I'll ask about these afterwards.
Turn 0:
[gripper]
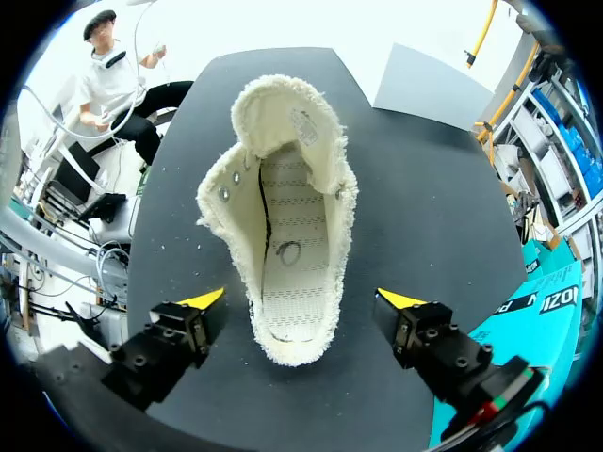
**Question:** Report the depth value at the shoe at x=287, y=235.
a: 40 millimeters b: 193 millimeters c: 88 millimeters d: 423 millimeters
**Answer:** b

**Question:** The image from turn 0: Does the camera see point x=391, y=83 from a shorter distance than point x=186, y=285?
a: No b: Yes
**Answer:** a

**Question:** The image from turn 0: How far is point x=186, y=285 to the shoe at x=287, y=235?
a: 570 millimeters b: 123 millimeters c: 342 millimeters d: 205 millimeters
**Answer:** b

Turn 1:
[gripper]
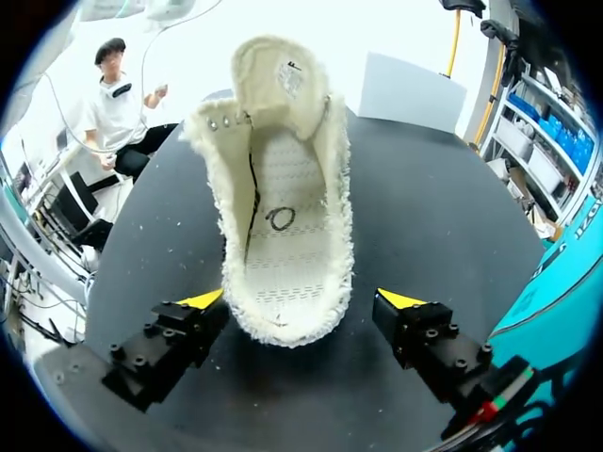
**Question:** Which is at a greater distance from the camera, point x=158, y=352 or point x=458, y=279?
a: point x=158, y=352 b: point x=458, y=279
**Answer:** b

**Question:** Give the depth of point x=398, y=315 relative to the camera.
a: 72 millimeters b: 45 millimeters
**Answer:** a

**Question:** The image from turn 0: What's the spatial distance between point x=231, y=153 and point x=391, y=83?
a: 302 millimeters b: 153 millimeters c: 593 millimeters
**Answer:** a

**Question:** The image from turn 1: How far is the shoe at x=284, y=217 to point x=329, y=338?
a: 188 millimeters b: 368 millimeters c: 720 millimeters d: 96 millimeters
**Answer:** d

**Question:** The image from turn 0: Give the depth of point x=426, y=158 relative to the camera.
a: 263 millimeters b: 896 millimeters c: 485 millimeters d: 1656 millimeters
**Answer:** a

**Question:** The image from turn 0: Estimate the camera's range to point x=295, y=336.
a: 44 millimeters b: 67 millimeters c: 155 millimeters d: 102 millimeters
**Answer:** c

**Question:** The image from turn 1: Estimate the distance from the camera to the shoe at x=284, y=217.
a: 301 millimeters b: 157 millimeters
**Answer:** b

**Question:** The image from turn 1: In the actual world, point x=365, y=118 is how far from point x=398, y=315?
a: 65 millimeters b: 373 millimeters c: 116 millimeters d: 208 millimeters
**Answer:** b

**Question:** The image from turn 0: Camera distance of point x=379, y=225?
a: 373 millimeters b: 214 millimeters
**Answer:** b

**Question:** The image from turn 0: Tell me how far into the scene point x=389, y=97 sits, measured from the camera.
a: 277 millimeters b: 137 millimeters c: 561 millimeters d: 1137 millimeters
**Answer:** a

